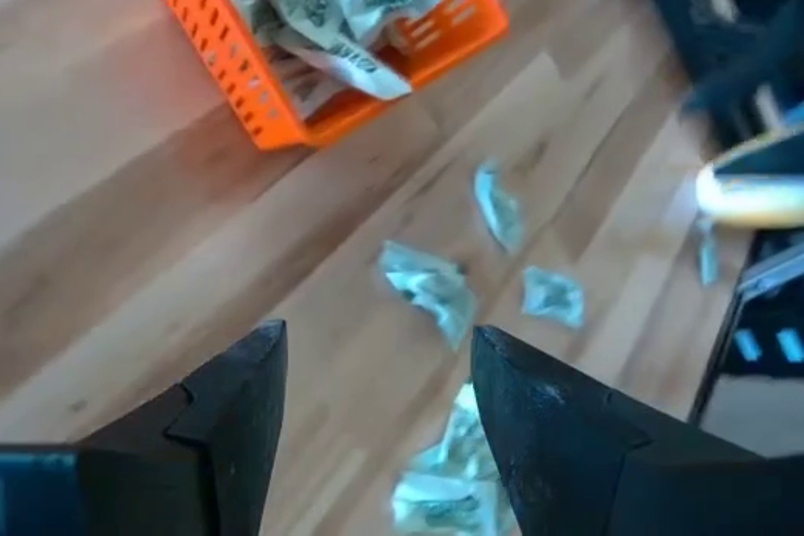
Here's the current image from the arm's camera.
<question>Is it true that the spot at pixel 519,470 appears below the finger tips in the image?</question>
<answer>Yep.</answer>
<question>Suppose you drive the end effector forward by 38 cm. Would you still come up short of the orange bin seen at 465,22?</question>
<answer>Nope.</answer>
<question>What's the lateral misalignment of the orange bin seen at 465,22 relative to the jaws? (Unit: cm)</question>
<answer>Right 5.7 cm.</answer>
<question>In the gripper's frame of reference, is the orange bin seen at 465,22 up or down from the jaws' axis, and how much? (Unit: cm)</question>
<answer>Up 8.7 cm.</answer>
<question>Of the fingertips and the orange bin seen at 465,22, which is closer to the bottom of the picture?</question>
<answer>The fingertips.</answer>
